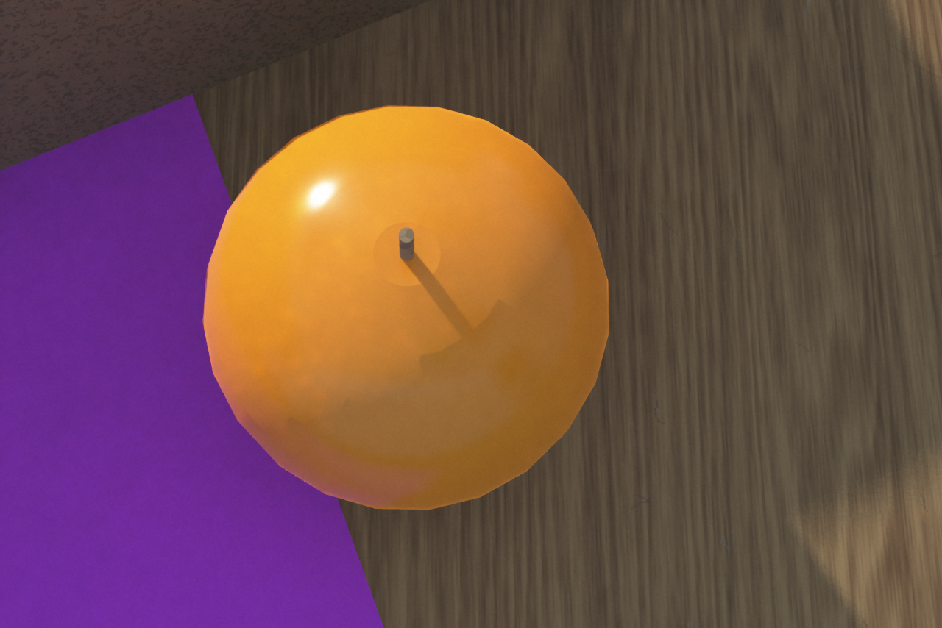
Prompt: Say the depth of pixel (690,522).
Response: 10.4 inches

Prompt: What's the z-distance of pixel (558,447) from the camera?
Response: 10.5 inches

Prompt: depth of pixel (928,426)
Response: 10.7 inches

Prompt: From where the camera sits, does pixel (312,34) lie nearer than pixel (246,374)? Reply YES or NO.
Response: NO

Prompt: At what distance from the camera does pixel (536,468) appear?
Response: 10.4 inches

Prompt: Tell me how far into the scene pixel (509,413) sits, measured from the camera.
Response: 8.1 inches

